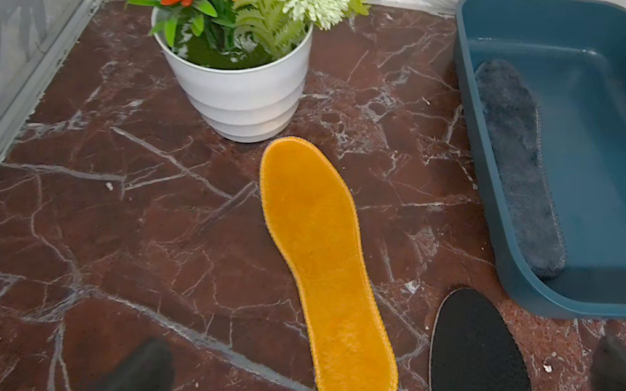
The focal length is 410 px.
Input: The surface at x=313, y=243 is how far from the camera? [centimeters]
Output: Around 37.4 centimeters.
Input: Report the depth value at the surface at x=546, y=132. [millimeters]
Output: It's 426 millimeters away.
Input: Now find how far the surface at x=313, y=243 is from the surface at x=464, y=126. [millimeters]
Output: Around 209 millimeters.
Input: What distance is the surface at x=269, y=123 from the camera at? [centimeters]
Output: I'd say 40.0 centimeters.
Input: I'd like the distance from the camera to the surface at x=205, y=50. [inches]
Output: Somewhere near 14.4 inches.
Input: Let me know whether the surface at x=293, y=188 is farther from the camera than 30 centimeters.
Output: Yes
